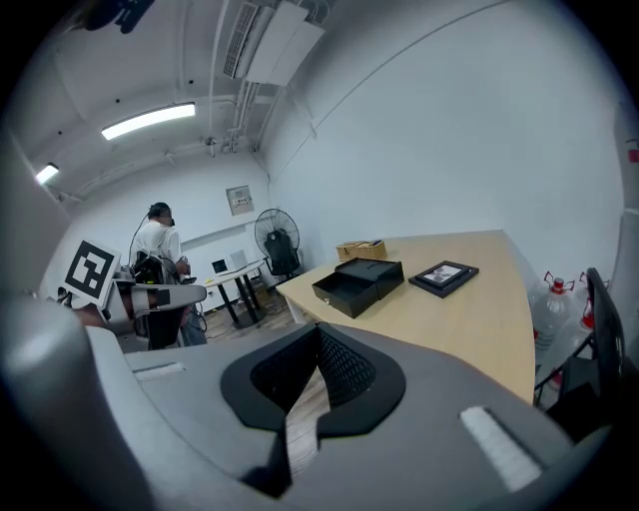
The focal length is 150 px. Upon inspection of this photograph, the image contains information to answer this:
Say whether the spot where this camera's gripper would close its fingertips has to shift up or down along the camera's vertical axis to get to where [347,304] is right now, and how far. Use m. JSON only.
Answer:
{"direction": "down", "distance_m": 0.102}

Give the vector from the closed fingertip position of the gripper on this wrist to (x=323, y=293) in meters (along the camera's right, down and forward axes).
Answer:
(0.019, 0.105, 0.413)

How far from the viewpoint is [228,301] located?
1.892m

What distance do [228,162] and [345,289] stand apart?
3390 millimetres

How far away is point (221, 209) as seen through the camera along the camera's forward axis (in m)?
2.496

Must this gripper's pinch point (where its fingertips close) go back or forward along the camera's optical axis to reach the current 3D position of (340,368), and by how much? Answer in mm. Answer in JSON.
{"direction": "back", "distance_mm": 37}

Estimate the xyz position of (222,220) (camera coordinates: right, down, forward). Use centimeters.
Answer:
(-184.5, -55.2, 250.6)

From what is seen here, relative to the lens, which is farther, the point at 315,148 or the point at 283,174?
the point at 283,174

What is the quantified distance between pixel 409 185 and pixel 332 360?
121.5cm

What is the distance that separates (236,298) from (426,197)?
3.208 meters

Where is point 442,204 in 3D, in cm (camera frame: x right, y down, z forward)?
(81.3, -30.2, 81.6)

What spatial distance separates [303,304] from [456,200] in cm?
108.2

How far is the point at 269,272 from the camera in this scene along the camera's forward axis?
2.852 m

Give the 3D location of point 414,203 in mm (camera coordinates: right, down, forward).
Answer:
(691, -340, 973)

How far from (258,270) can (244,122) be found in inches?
105.86

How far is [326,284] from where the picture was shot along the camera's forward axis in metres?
0.622

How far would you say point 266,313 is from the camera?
2009 mm

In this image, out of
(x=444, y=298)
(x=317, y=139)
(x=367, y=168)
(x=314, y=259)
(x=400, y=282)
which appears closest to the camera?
(x=444, y=298)

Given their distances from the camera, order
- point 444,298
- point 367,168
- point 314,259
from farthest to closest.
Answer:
1. point 314,259
2. point 367,168
3. point 444,298

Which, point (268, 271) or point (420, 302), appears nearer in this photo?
point (420, 302)

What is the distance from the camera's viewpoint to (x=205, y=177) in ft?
7.547

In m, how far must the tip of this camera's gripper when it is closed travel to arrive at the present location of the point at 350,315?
0.344

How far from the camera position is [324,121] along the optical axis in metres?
1.338

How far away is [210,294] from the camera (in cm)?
238.2

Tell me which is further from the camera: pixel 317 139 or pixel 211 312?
pixel 211 312

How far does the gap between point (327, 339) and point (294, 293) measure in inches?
25.65

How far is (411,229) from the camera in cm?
106.0
